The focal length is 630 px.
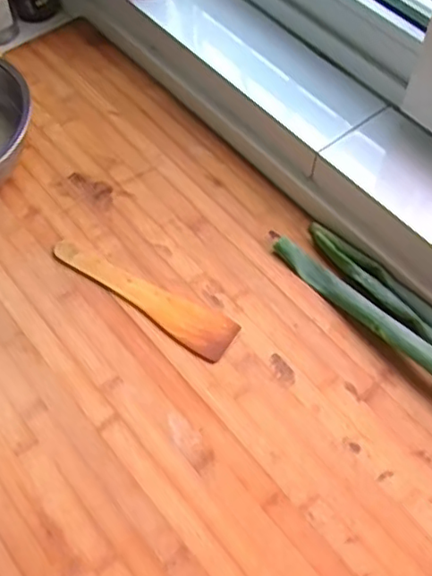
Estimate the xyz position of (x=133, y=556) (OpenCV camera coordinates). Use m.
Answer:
(-0.062, 0.204, 0.468)

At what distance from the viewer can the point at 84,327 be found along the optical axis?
22.45 inches

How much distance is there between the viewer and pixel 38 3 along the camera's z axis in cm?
76.5

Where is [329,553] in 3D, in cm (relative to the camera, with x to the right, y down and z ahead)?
(8.7, 20.3, 47.7)

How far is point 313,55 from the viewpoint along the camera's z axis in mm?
927

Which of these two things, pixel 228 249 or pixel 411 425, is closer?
pixel 411 425

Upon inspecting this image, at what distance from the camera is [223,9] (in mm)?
821

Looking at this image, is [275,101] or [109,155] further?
[275,101]

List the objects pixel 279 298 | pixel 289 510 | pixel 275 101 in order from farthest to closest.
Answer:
1. pixel 275 101
2. pixel 279 298
3. pixel 289 510

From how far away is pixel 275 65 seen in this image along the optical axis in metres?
0.926

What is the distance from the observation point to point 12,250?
61.6cm

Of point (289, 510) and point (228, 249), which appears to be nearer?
point (289, 510)

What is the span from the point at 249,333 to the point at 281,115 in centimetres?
52.3

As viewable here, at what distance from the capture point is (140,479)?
0.495 m

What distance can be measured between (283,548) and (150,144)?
0.439m

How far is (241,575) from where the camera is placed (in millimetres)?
468

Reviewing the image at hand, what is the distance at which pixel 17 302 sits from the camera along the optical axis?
582 millimetres

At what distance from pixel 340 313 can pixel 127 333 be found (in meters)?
0.199

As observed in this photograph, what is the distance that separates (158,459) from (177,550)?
71 mm

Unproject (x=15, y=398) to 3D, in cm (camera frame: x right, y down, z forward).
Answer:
(-17.2, 9.5, 53.2)

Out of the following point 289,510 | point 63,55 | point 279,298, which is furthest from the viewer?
point 63,55

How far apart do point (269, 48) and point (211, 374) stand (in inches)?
21.48

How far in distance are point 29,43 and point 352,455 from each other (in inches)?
23.65
